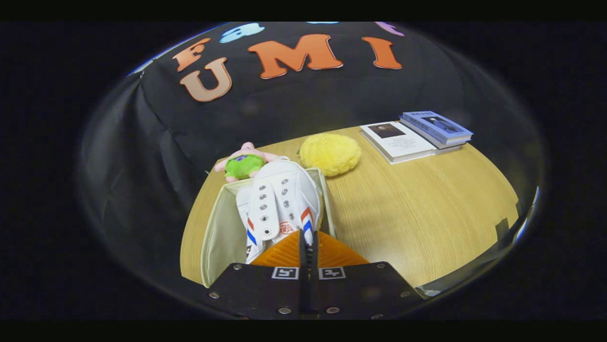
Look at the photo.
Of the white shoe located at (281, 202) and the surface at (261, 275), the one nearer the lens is the surface at (261, 275).
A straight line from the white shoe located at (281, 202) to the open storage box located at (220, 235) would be 15.6 cm long.
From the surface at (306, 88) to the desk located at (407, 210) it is 63.9 cm.
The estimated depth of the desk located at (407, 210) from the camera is 27.3 cm.
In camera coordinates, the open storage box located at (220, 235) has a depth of 21.7 cm.
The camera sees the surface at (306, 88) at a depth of 60.7 cm.
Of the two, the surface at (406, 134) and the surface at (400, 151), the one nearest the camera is the surface at (400, 151).
